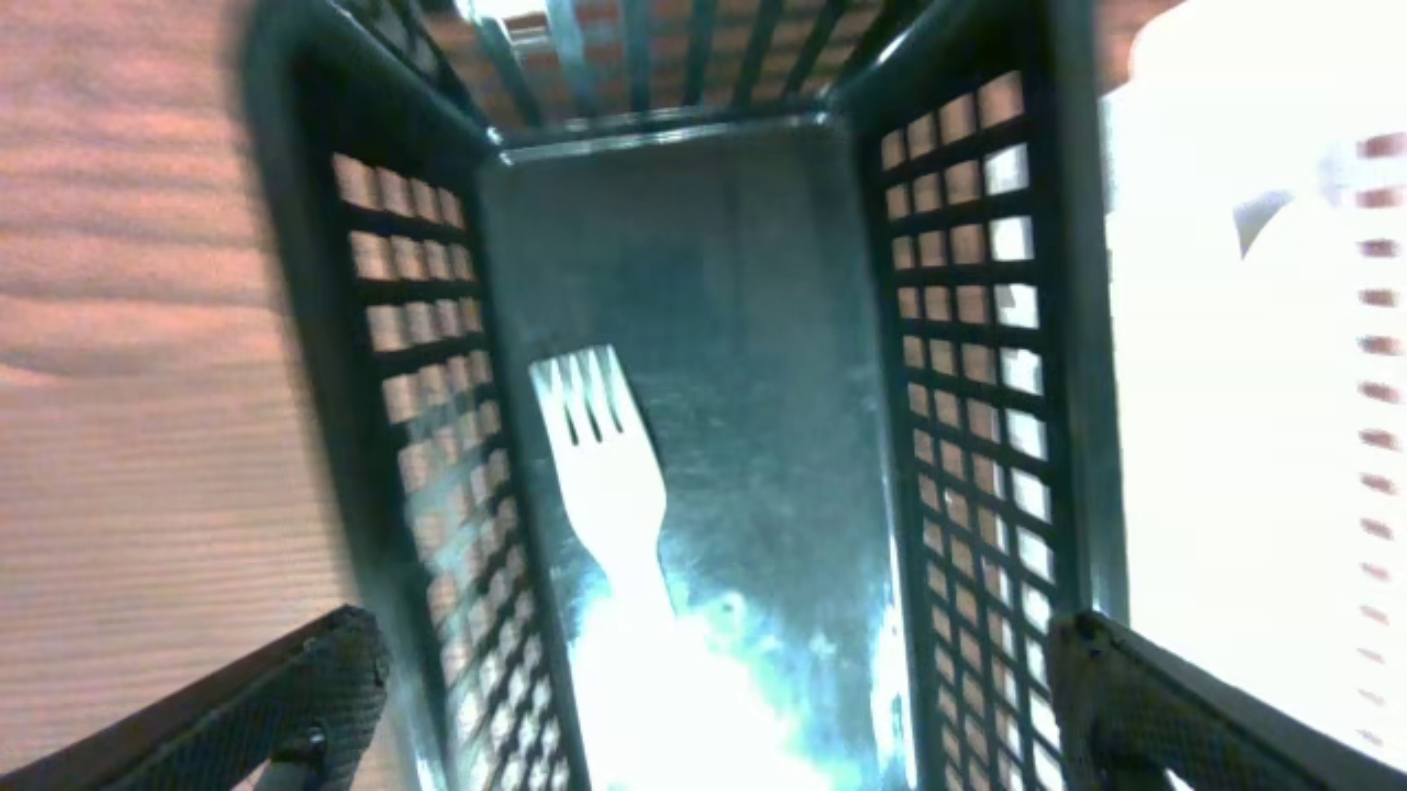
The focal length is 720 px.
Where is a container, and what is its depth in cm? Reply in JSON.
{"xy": [799, 218], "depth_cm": 19.4}
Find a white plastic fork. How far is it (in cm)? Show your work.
Location: (603, 451)
Opposite edges: (576, 351), (647, 619)
Size in the image = √((647 - 576)² + (619 - 351)²) = 277 px
Actual size ≈ 7.9 cm
Depth = focal length · actual size / size in the image = 720 · 7.9 / 277 = 20.5 cm
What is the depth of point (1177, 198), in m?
0.20
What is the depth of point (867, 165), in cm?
18.9
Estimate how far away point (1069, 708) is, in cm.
9.0
